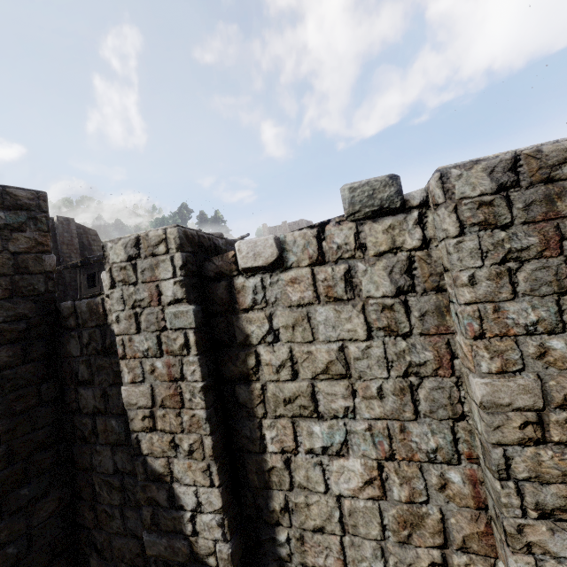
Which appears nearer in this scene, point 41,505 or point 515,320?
point 515,320

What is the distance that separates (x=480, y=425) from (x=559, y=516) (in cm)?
88

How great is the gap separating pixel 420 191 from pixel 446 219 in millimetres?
572

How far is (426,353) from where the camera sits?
3158mm

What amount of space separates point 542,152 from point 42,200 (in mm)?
6977

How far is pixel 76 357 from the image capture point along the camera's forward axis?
15.5ft

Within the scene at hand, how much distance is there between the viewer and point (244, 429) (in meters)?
3.82

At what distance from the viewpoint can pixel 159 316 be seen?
146 inches

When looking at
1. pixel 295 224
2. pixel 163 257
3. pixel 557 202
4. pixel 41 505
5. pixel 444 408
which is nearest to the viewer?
pixel 557 202

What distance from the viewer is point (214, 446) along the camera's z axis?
3.54 m

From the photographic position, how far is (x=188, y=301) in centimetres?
359

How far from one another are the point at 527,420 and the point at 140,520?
5355 millimetres

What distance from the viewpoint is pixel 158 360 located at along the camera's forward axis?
3729 millimetres

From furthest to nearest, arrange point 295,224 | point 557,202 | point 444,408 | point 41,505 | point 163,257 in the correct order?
point 295,224 → point 41,505 → point 163,257 → point 444,408 → point 557,202

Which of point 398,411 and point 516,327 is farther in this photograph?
point 398,411

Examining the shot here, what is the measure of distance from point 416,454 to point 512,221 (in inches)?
104

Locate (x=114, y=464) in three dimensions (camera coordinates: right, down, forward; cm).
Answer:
(-269, 288, 451)

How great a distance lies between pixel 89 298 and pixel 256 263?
299 centimetres

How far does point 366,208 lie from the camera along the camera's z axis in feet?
10.7

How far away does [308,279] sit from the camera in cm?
353

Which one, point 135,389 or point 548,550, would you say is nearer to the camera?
point 548,550

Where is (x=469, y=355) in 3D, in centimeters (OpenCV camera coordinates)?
(179, 69, 272)

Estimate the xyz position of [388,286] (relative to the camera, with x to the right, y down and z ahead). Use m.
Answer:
(1.21, 0.04, 3.26)
